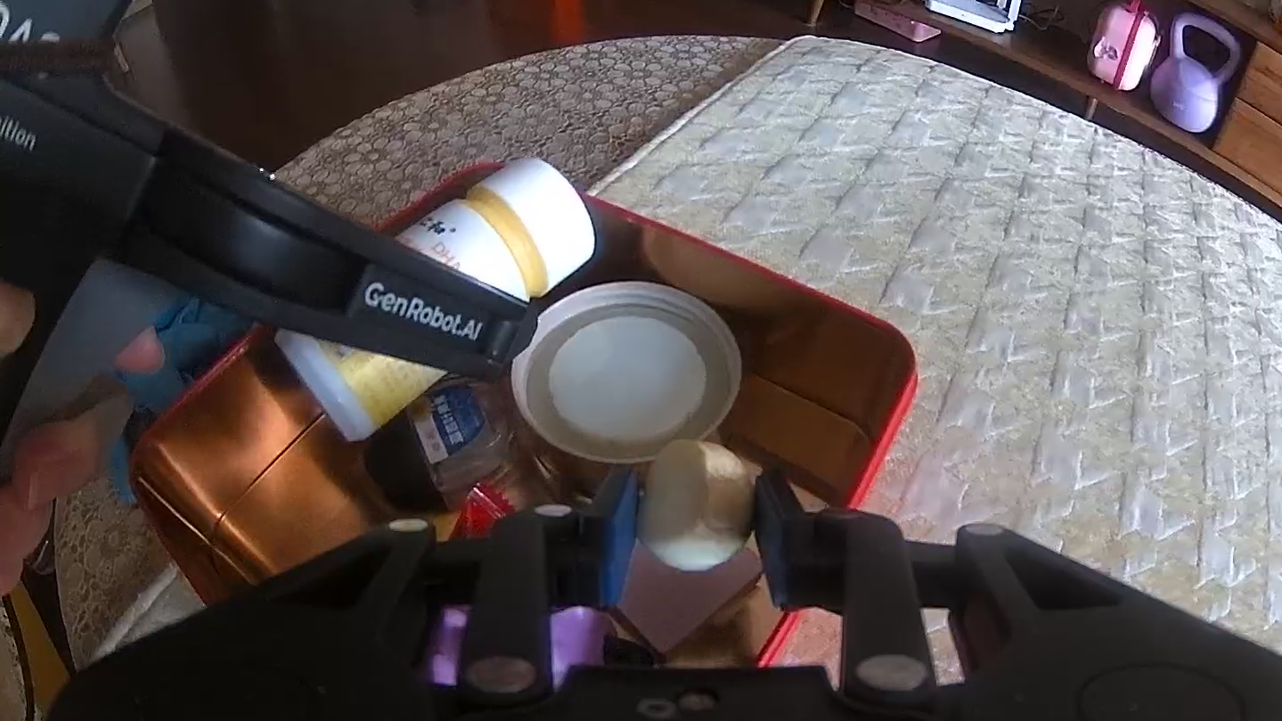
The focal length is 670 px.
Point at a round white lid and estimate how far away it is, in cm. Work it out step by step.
Pixel: (626, 379)
Opposite edges: (520, 416), (728, 327)
Apparent span = sqrt((728 - 520)^2 + (416 - 327)^2) = 226 px
Physical span ≈ 7.5 cm
Depth = focal length * physical span / apparent span = 670 * 7.5 / 226 = 22.2 cm
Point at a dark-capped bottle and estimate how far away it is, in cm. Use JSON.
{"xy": [435, 446], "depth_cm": 20.0}
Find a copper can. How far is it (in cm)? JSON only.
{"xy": [240, 487], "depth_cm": 19.3}
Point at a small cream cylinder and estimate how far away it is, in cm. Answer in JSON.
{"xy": [700, 503], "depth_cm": 12.6}
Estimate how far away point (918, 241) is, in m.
0.316
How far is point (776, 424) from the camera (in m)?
0.232
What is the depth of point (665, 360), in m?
0.222
